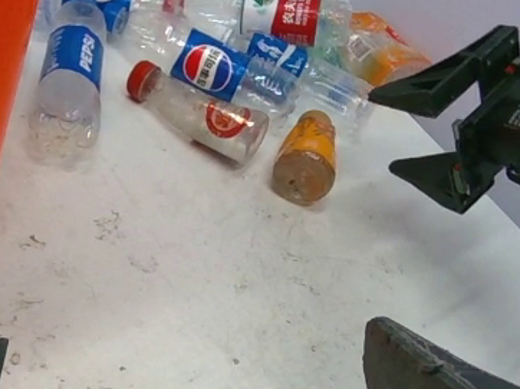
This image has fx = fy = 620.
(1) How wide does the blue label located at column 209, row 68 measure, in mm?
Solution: 71 mm.
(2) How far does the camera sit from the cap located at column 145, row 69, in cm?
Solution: 64.0 cm.
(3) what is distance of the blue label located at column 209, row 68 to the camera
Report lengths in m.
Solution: 0.668 m.
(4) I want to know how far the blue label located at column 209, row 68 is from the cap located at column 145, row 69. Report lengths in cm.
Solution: 7.2 cm.
